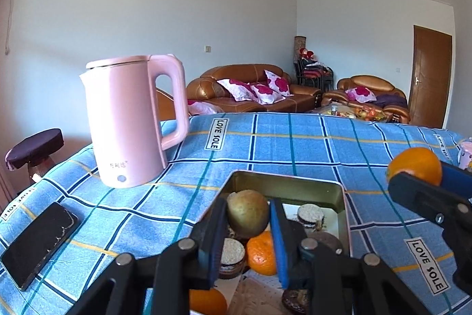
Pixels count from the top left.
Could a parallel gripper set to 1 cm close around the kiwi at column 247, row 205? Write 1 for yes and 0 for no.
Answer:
0
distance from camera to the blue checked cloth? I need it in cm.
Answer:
23.8 cm
